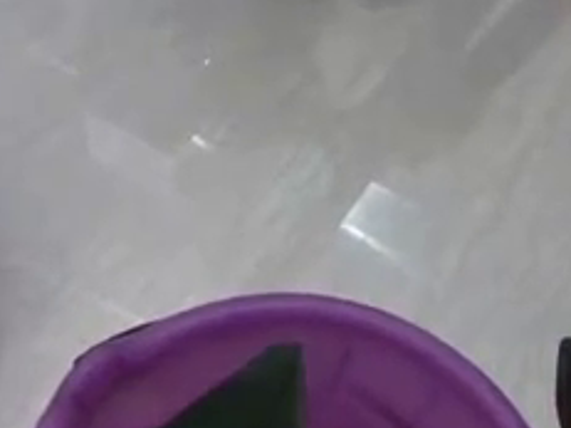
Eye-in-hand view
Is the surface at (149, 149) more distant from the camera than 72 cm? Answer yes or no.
no

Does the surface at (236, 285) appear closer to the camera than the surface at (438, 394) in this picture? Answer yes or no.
no

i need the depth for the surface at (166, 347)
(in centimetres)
24.6

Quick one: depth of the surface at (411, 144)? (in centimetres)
46.0

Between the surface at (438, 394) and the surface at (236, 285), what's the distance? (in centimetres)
16.4

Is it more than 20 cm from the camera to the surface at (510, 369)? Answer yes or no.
yes

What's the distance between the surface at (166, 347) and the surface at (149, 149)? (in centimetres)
21.0

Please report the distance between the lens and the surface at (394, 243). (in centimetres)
42.5

